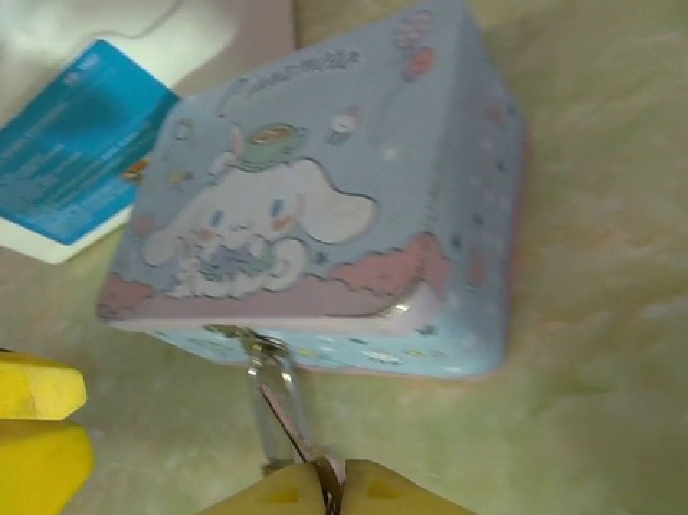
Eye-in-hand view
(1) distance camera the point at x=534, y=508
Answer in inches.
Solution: 7.3in.
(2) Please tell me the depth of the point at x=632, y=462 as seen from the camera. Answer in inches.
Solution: 6.9in.
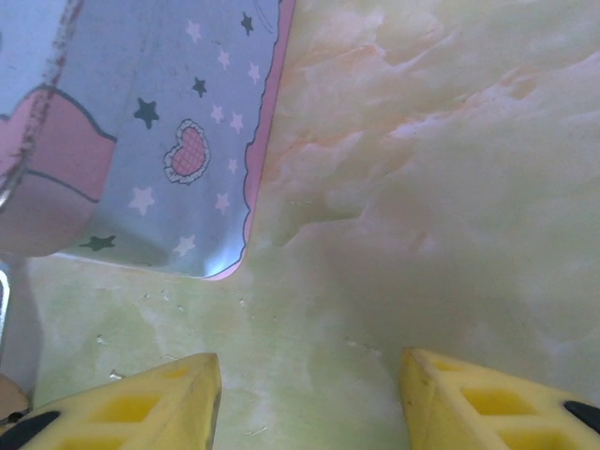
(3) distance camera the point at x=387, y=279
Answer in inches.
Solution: 4.1in.
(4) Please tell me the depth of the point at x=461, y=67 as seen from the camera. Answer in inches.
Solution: 4.4in.
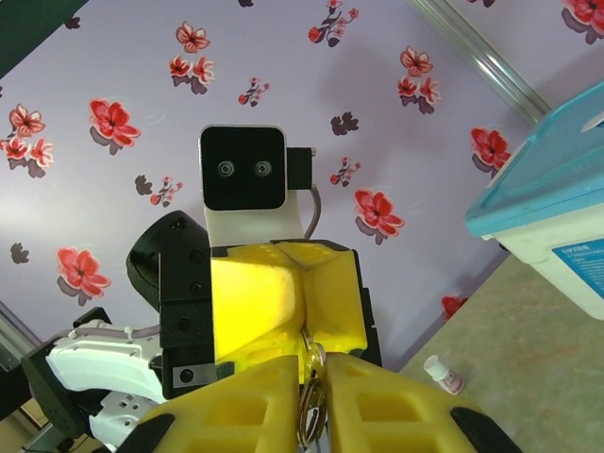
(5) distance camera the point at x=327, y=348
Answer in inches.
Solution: 4.2in.
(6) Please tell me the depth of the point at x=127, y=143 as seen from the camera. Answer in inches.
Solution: 28.6in.
